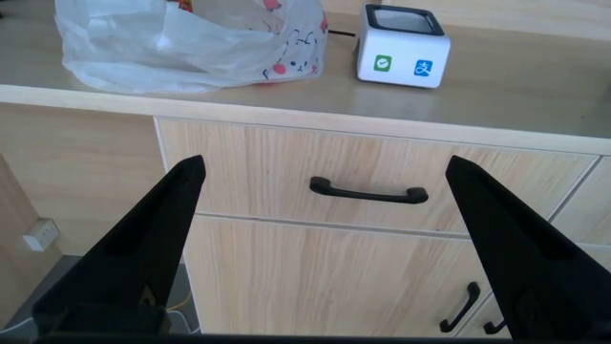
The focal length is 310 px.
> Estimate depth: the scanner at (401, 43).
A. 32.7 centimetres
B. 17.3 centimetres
A.
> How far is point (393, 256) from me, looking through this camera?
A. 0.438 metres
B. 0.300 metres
A.
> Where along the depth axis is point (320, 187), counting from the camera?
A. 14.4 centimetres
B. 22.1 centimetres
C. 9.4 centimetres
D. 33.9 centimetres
D.
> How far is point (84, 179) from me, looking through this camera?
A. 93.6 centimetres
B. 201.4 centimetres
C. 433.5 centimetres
A.
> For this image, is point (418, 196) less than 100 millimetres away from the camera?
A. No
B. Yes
A.
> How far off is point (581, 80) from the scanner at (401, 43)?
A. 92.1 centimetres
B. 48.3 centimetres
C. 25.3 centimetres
C.
